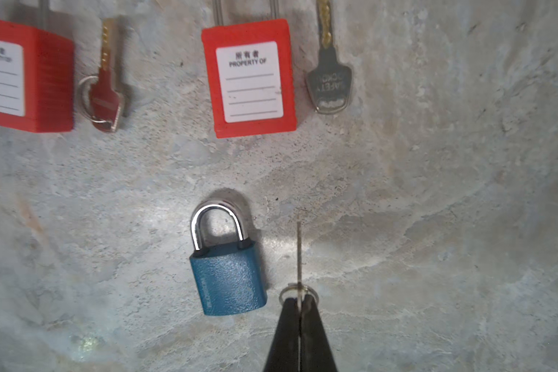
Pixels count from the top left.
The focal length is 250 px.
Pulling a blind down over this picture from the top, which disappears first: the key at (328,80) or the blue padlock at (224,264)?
The key
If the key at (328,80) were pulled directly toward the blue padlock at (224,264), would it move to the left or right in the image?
Left
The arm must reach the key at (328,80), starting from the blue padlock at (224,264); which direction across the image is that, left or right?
Right
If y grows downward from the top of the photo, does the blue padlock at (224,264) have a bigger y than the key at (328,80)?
Yes
